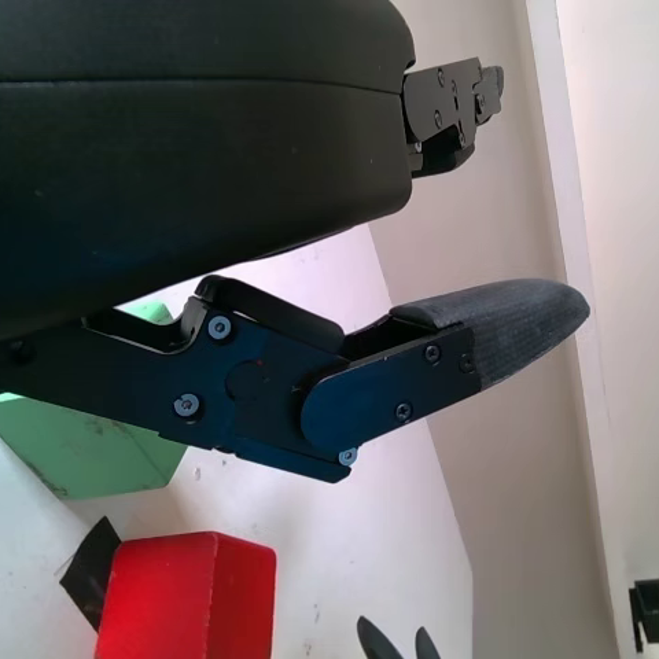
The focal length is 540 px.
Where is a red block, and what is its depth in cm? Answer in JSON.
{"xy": [191, 596], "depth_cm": 19.1}
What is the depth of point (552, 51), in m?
0.54
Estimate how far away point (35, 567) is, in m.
0.17
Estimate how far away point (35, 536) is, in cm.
17.7
